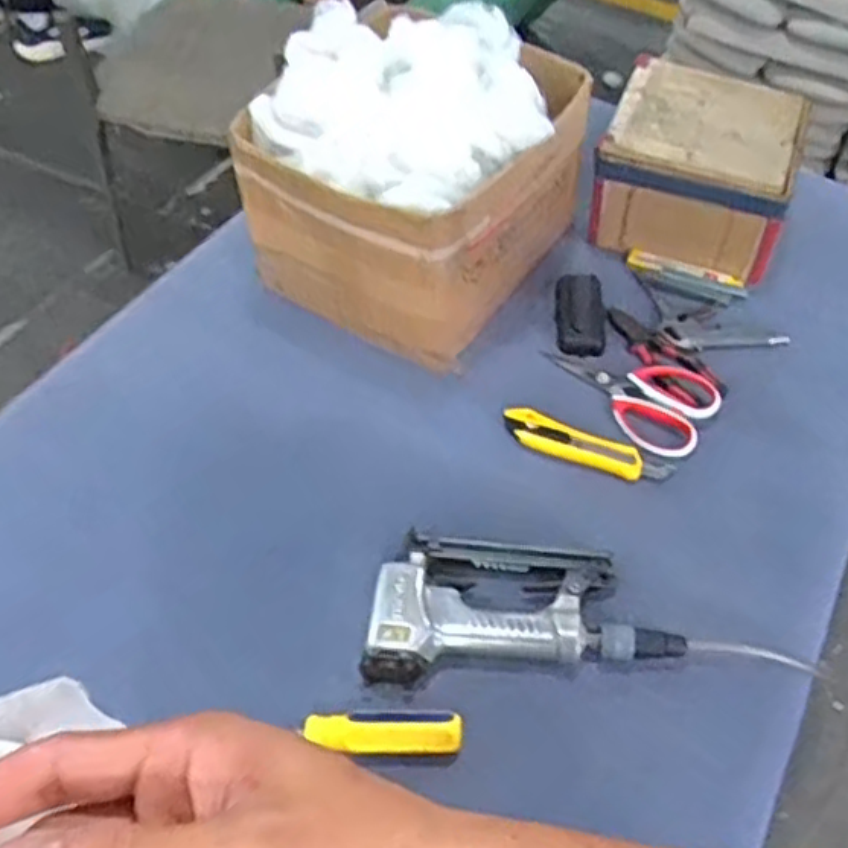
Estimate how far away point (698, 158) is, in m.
0.980
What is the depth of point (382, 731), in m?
0.650
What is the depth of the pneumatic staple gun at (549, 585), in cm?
74.2
